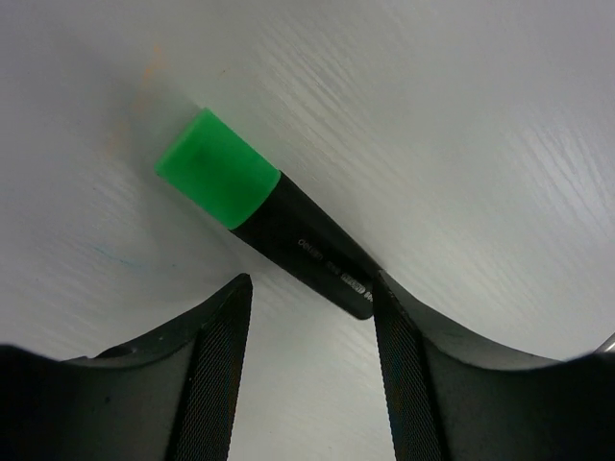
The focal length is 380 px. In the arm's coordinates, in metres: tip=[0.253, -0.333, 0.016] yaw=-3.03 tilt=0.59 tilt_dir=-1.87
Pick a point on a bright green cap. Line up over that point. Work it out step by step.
Bright green cap: pixel (209, 163)
Spot straight below the gripper: (308, 279)
Offset right in the image: about -0.034 m
Offset up in the image: about 0.048 m
Image right, in the arm's axes = (cos(yaw), sin(yaw)) = (cos(-3.03), sin(-3.03)) = (-0.994, -0.111)
Image up, in the arm's axes = (-sin(yaw), cos(yaw)) = (0.111, -0.994)
Move = offset right * image right + offset up * image up = -0.034 * (-0.994, -0.111) + 0.048 * (0.111, -0.994) = (0.039, -0.044) m
Goal = tip + move = (0.253, -0.333) + (0.039, -0.044) = (0.292, -0.377) m
Length of the move = sqrt(0.039^2 + (-0.044)^2) = 0.059 m
Lined up before moving (within 0.02 m)? 0.059 >= 0.02, so no
